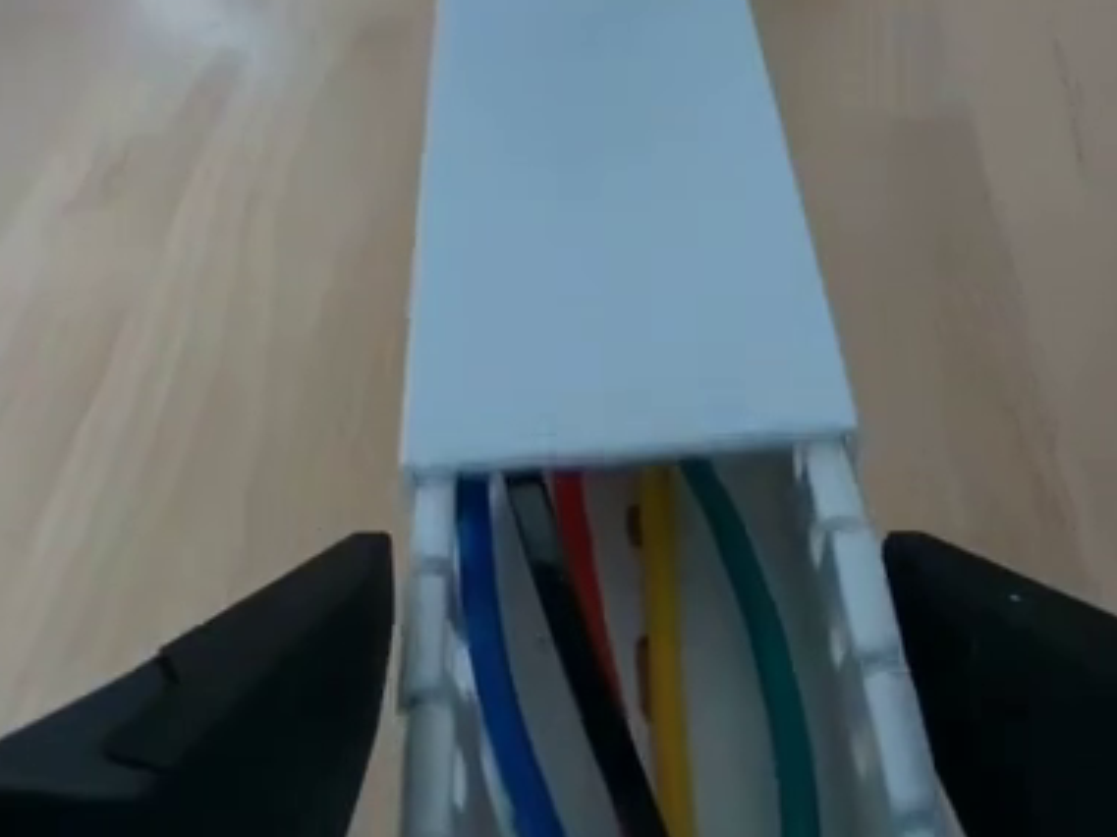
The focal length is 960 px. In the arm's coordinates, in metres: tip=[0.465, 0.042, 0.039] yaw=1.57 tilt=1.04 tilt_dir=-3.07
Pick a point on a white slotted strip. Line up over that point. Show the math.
White slotted strip: at (623, 166)
Where the gripper would land: (666, 681)
Error right in the image ≈ 0.001 m
Error up in the image ≈ 0.051 m
Image right, in the arm's axes = (cos(yaw), sin(yaw)) = (cos(1.57), sin(1.57)) = (0.001, 1.000)
Image up, in the arm's axes = (-sin(yaw), cos(yaw)) = (-1.000, 0.001)
Move = error right × image right + error up × image up = 0.001 × (0.001, 1.000) + 0.051 × (-1.000, 0.001) = (-0.051, 0.001) m
New position = tip + move = (0.465, 0.042) + (-0.051, 0.001) = (0.414, 0.043) m
Length of the move = √((-0.051)² + 0.001²) = 0.051 m
Lined up before the move (within 0.02 m)? 0.051 ≥ 0.02, so no
